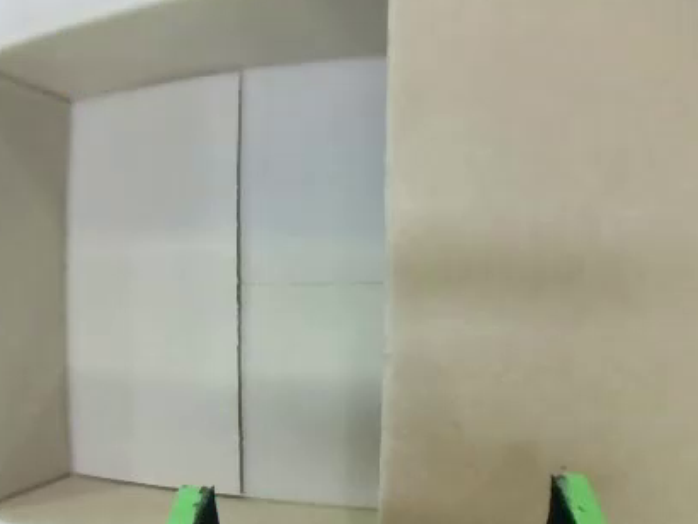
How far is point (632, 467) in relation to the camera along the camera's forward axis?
0.175m

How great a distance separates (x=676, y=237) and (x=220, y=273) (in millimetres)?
241

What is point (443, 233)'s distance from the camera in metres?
0.174

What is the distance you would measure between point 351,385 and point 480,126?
0.181 m

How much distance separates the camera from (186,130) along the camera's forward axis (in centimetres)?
35.4

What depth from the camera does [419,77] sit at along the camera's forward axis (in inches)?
6.93

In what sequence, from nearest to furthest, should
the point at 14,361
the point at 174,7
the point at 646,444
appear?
the point at 646,444, the point at 174,7, the point at 14,361

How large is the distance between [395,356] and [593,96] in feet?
0.336

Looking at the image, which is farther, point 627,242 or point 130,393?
point 130,393

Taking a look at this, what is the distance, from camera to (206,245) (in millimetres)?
345

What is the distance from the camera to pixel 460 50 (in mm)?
177

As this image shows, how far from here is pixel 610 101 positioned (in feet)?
0.591

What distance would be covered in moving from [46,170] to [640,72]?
329mm

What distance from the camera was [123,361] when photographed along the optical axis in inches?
14.03

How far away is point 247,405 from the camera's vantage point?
335 mm

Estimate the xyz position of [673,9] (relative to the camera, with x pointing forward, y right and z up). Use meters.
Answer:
(0.184, 0.113, 0.092)

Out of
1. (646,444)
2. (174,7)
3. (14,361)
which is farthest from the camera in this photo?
(14,361)

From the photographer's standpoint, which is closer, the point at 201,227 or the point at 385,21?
the point at 385,21

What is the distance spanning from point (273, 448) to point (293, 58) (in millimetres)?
218

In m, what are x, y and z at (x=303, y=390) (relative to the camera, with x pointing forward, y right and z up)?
(0.326, -0.024, -0.069)

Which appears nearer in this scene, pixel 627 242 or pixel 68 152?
pixel 627 242

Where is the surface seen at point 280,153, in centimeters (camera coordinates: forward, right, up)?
(33.8, -3.8, 6.0)

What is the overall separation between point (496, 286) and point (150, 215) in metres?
0.246
